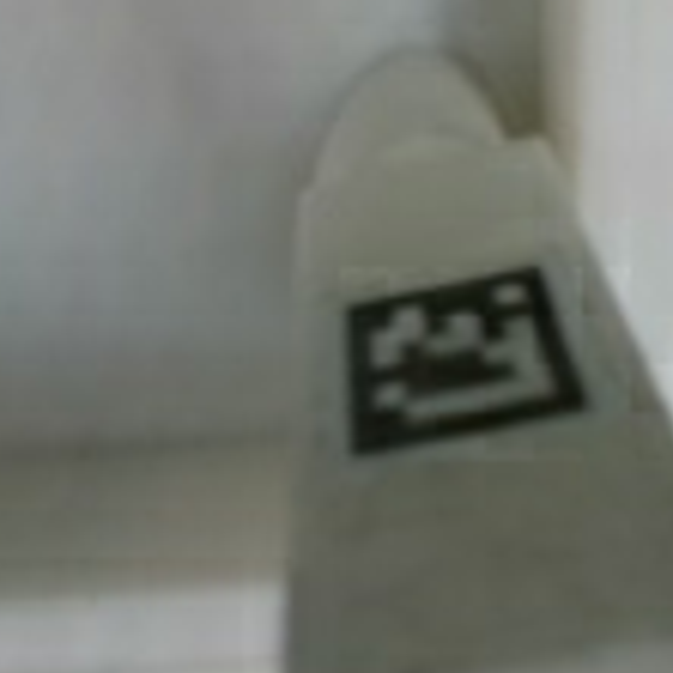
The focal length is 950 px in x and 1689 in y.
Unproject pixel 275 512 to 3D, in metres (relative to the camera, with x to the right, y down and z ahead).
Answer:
(-0.009, 0.015, 0.149)

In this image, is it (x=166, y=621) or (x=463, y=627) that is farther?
(x=166, y=621)

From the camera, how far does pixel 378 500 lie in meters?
0.07

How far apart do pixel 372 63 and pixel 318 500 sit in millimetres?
78

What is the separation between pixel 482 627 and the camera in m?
0.06

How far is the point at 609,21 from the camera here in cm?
11.9

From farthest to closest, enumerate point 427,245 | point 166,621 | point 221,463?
point 221,463, point 166,621, point 427,245

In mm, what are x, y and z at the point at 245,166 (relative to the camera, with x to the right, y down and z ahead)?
(-14, -15, 151)

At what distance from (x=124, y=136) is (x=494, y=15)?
0.190 ft

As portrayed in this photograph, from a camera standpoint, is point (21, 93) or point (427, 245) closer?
point (427, 245)

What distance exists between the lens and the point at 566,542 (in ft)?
0.22

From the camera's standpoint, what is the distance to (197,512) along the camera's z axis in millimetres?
152

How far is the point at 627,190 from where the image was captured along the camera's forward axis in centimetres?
12.3

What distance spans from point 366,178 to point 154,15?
43 mm

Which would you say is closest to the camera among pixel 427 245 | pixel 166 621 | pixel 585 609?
pixel 585 609

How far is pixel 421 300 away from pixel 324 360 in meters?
0.01

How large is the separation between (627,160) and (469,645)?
0.07 metres

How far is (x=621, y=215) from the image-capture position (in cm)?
12.4

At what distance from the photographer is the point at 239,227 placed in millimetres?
153

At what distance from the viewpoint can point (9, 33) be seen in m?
0.15

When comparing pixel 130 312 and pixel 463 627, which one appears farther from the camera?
pixel 130 312

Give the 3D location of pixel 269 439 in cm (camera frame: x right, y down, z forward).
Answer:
(-1.1, 1.0, 16.1)
